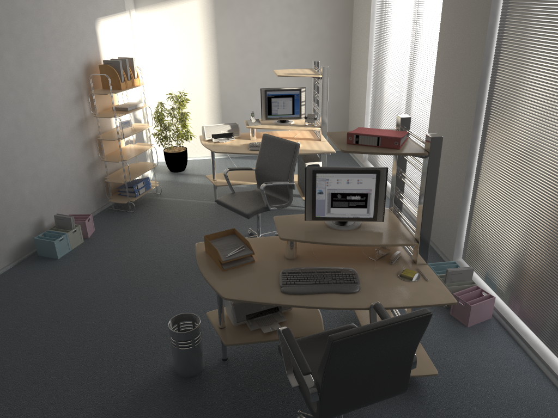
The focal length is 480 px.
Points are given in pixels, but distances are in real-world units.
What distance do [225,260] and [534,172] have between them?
7.09 ft

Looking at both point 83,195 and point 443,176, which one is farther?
point 83,195

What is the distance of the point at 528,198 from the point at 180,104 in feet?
15.3

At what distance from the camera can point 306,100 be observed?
7.26 m

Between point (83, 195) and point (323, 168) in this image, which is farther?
point (83, 195)

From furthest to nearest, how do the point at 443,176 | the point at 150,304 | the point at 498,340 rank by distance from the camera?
the point at 443,176 → the point at 150,304 → the point at 498,340

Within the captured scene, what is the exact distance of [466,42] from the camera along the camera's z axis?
390 cm

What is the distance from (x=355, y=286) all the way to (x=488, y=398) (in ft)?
3.72

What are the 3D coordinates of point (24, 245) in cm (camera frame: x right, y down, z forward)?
(-248, 36, 470)

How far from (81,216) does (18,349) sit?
1.87 m

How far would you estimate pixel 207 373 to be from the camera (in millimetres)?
3244

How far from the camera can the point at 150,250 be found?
480 cm

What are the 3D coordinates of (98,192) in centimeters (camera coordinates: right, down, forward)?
(-211, -19, 564)

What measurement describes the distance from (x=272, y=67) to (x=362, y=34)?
1340 mm

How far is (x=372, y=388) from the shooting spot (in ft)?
7.51

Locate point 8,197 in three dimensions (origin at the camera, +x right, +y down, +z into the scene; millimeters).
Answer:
(-2493, -108, 4453)

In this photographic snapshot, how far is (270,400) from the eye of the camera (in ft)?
9.89

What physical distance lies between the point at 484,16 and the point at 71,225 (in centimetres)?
413

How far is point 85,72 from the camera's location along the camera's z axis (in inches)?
205

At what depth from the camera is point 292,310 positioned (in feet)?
11.1

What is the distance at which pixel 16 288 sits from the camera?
166 inches

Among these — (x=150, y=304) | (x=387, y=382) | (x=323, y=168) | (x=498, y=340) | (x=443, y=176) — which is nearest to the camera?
(x=387, y=382)

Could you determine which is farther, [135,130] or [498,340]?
[135,130]
